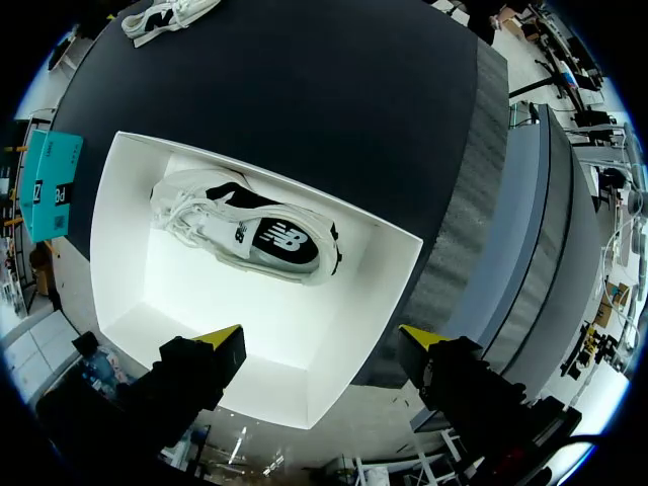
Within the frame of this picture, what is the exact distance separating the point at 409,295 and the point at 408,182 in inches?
7.58

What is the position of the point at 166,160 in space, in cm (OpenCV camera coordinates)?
(-26.4, -14.9, 27.0)

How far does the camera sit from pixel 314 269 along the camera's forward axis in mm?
253

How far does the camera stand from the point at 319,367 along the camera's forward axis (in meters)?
0.32

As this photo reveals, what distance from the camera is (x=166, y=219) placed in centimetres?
20.5

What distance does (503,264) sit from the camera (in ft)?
1.30

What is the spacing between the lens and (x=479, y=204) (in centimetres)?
32.9

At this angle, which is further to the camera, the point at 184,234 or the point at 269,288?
the point at 269,288

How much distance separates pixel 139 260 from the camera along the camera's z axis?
0.28m

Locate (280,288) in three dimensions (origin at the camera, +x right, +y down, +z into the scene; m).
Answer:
(-0.065, 0.063, 0.329)

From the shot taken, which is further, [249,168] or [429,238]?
[429,238]

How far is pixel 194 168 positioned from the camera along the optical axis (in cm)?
28.4

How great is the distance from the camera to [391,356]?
0.38 metres

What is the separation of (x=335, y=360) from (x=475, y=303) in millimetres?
382

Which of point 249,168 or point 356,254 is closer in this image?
point 249,168

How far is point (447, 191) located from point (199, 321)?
1.646 feet

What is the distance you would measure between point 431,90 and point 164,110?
19.79 inches

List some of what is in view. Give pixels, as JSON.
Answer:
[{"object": "white shoebox", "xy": [120, 293]}]
